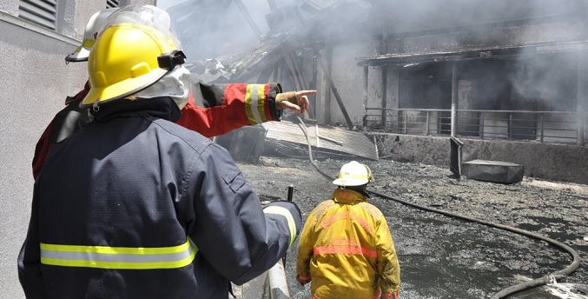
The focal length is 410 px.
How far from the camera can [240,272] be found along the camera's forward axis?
107 centimetres

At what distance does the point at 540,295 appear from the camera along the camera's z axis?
4.04m

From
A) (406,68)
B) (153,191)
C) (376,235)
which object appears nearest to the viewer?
(153,191)

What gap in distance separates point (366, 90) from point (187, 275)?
17.7 metres

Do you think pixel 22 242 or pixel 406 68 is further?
pixel 406 68

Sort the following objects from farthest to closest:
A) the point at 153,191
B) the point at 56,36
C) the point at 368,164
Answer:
the point at 368,164 > the point at 56,36 > the point at 153,191

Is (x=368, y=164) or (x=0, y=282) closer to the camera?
(x=0, y=282)

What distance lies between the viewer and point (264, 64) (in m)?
19.3

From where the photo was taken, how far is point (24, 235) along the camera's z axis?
111 inches

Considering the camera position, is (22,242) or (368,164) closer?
(22,242)

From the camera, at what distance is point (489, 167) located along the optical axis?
1032 centimetres

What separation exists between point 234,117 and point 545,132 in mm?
14875

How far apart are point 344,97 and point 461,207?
13.3 m

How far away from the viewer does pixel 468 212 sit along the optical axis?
723 centimetres

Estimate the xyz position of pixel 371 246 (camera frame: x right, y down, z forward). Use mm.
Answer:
(470, 589, 2506)

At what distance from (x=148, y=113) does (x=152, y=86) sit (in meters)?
0.08

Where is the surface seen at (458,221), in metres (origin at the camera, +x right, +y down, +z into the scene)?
(2.69, 1.17, 6.75)

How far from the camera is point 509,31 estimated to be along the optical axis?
15234mm

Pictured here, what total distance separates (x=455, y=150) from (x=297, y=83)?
11.4 meters

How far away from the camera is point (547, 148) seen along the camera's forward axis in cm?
1146

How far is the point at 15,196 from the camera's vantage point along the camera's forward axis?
8.73 ft

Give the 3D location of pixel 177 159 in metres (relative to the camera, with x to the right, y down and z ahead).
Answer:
(-0.29, 0.02, 1.02)

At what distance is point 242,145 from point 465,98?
901cm
